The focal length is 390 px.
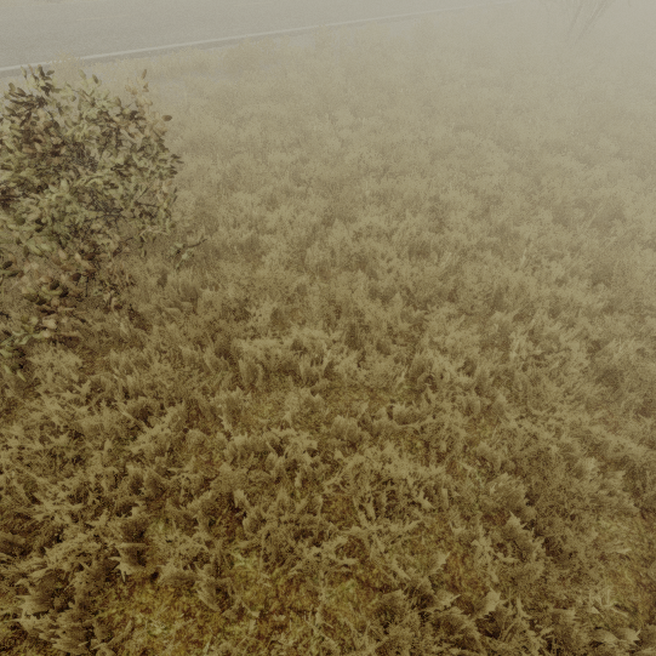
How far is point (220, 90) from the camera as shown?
942cm

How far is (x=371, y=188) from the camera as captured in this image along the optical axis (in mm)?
6706

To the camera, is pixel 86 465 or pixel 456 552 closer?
pixel 456 552

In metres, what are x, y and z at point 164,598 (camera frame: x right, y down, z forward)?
(-1.27, 2.11, 2.95)

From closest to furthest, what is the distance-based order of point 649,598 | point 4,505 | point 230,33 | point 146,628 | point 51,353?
1. point 146,628
2. point 649,598
3. point 4,505
4. point 51,353
5. point 230,33

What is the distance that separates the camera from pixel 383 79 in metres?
10.2

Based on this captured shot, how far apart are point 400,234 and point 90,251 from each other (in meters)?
3.91

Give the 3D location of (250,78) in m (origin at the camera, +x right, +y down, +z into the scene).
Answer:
(-2.04, -6.57, 10.66)

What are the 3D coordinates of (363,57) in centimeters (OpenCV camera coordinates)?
(105, -792, 1182)

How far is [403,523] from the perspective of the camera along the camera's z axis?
3.37 meters

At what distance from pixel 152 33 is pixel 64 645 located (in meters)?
15.8

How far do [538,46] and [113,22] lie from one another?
1449cm

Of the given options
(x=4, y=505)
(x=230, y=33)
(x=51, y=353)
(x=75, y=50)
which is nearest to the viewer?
(x=4, y=505)

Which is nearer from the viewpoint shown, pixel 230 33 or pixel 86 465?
pixel 86 465

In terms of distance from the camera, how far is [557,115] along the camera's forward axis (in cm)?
937

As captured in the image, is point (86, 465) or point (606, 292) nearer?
point (86, 465)

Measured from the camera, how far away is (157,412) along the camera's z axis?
12.7 ft

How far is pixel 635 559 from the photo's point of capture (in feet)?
10.5

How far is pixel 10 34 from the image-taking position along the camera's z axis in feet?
38.9

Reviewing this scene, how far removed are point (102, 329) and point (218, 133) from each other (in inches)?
184

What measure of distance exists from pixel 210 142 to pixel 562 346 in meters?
7.05

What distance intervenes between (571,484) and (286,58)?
13608 mm

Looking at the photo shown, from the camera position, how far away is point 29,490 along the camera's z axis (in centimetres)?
349
